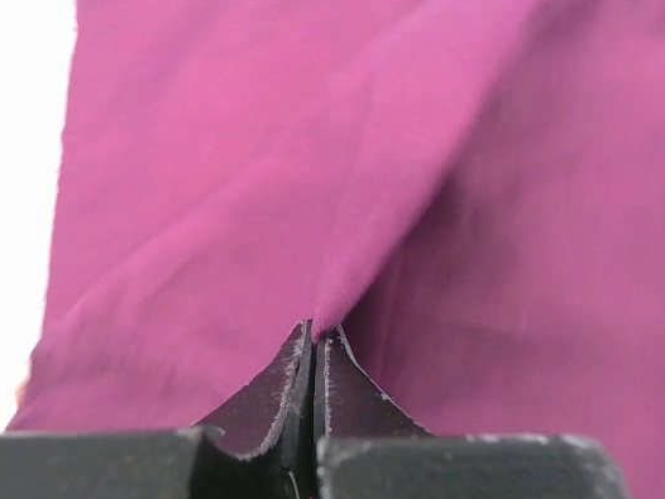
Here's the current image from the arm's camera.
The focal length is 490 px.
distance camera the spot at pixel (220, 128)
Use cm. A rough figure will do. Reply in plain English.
Measured from the camera, the spot at pixel (220, 128) is 23 cm away.

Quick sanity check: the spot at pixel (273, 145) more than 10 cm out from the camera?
yes

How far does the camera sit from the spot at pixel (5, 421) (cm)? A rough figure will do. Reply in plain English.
The camera sees the spot at pixel (5, 421) at a depth of 29 cm.

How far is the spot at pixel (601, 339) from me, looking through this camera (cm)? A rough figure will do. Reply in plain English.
Along the camera's viewing axis, the spot at pixel (601, 339) is 18 cm out.

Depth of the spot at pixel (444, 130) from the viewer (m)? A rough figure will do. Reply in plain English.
In camera coordinates, the spot at pixel (444, 130) has a depth of 0.19 m.

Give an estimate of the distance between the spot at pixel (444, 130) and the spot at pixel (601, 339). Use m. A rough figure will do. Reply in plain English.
The Euclidean distance from the spot at pixel (444, 130) to the spot at pixel (601, 339) measures 0.10 m.

